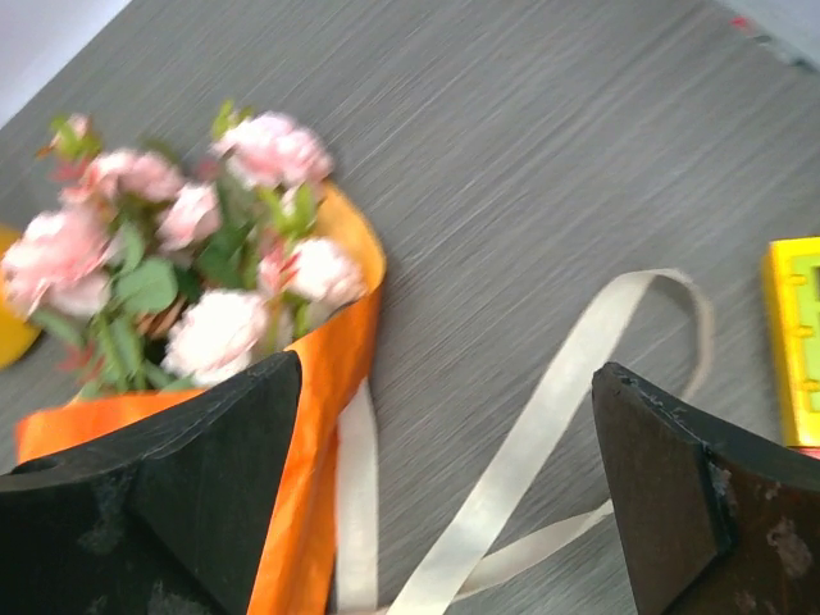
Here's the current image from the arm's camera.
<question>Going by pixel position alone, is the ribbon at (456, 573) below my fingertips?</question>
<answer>Yes.</answer>
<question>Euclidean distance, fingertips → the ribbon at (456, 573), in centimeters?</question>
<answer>Distance is 19.9 cm.</answer>
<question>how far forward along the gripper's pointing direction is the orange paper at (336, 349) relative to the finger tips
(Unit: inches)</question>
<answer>I'd say 3.3 in.</answer>
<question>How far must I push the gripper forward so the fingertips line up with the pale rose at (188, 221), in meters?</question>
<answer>That'd be 0.175 m.</answer>
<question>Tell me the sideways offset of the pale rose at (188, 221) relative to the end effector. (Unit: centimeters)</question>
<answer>My estimate is 16.1 cm to the left.</answer>
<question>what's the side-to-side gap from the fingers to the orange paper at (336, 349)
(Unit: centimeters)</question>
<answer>That's 5.8 cm to the left.</answer>
